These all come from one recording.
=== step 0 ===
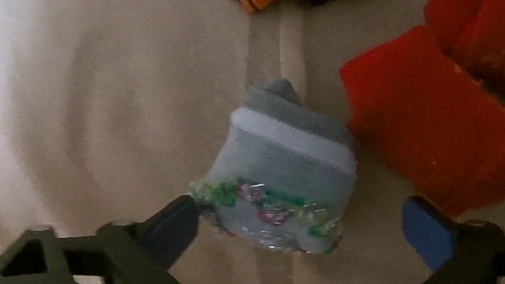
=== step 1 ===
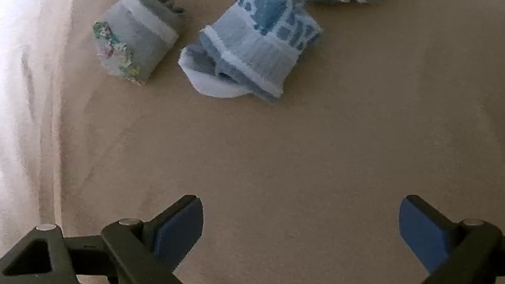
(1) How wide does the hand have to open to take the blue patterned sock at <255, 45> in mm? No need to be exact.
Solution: 51
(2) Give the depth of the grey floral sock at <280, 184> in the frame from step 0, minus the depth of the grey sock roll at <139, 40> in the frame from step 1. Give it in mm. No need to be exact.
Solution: -82
